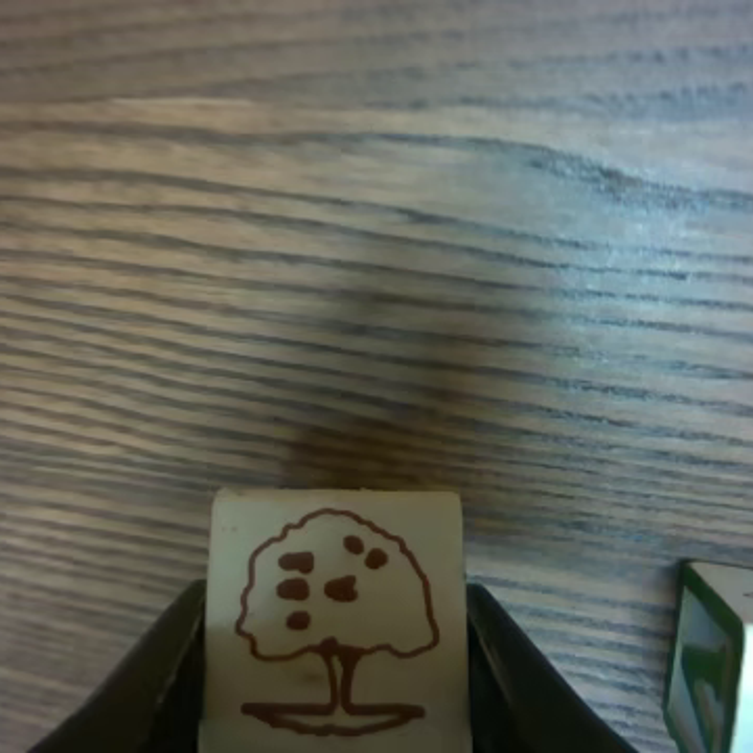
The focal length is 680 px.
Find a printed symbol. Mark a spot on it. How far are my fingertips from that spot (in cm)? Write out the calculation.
Where the fingertips would meet: pixel (333, 623), depth ≈ 9.5 cm
Printed symbol: pixel (333, 553), depth ≈ 8.4 cm
Ahead = object depth - fingertip depth = 8.4 - 9.5 = -1.1 cm
Right of the fingertips ≈ 0.0 cm
Down from the fingertips ≈ -1.3 cm
Total distance = sqrt(ahead^2 + right^2 + down^2) = sqrt((-1.1)^2 + 0.0^2 + (-1.3)^2) = 1.7 cm
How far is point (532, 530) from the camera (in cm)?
12.5
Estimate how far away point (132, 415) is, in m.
0.140
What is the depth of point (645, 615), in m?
0.121
